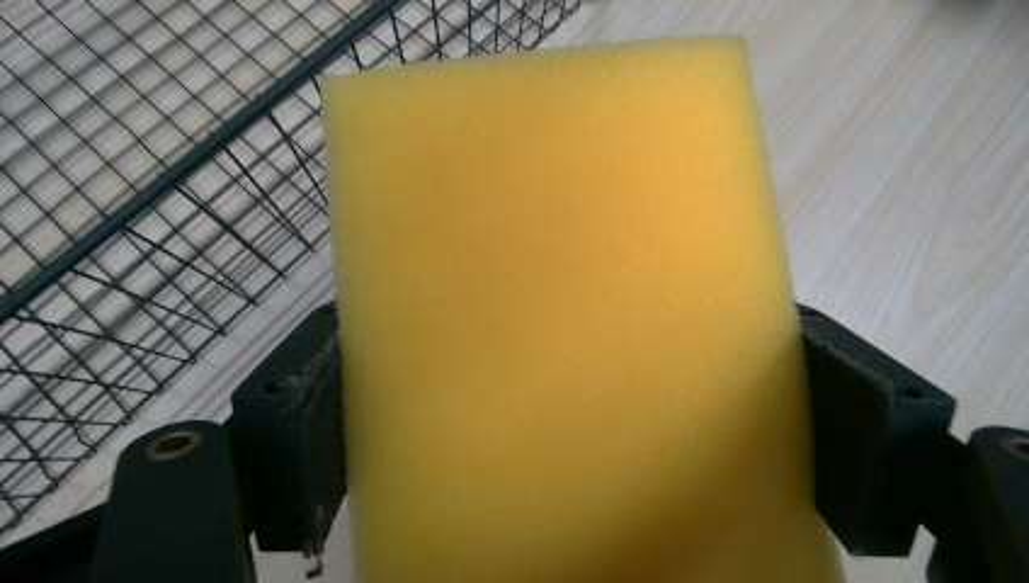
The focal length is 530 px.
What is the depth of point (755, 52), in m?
0.225
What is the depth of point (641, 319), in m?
0.077
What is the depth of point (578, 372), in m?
0.076
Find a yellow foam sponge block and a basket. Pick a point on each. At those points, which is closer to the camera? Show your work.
Yellow foam sponge block: pixel (576, 406), depth ≈ 7.6 cm
Basket: pixel (161, 183), depth ≈ 10.7 cm
Compare the depths: 7.6 < 10.7
Closer to the camera: yellow foam sponge block
